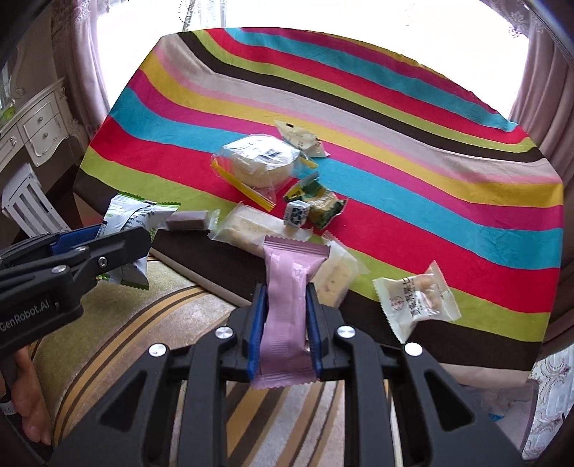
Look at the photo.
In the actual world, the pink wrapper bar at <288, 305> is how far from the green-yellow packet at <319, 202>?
5.6 in
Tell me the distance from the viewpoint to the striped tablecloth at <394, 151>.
12.9 in
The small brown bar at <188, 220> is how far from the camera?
8.0 in
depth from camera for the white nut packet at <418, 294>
6.8 in
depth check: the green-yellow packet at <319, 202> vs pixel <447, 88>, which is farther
pixel <447, 88>
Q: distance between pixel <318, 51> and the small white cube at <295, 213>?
20.2 in
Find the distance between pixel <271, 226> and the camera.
7.8 in
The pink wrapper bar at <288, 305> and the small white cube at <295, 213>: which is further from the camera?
the small white cube
